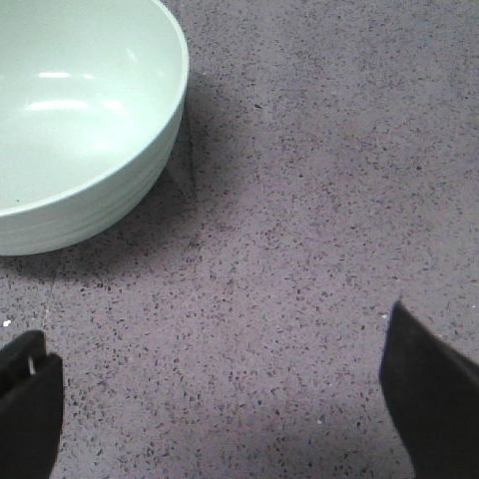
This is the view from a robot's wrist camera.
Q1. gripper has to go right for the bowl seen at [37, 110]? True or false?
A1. False.

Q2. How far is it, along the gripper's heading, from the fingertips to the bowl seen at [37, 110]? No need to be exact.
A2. 10 inches.

